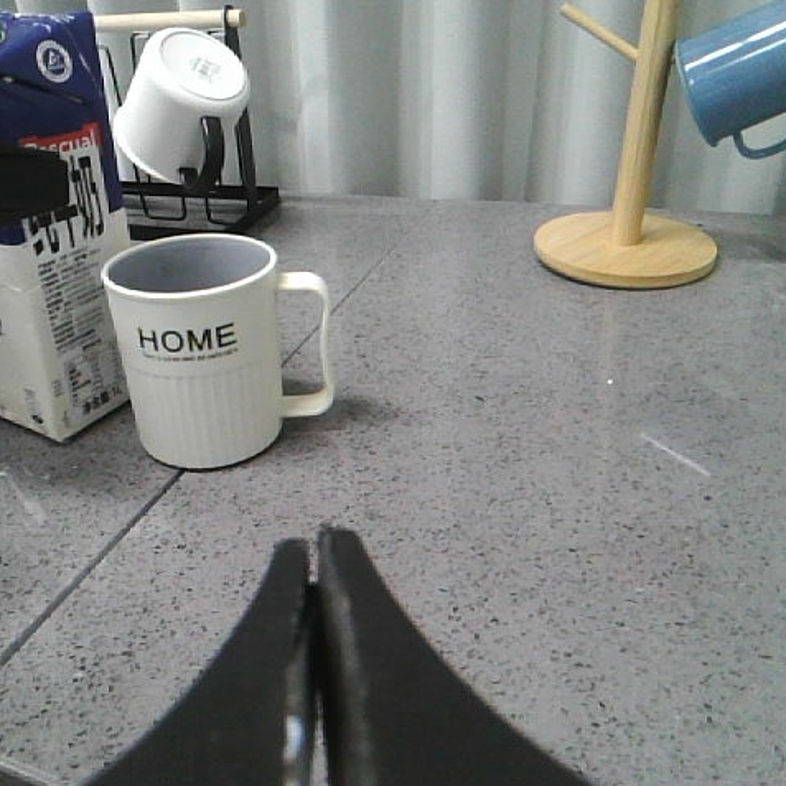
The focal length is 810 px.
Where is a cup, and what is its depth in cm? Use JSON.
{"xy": [195, 295], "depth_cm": 35.2}
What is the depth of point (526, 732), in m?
0.263
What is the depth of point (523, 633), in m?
0.299
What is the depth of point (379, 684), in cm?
7.6
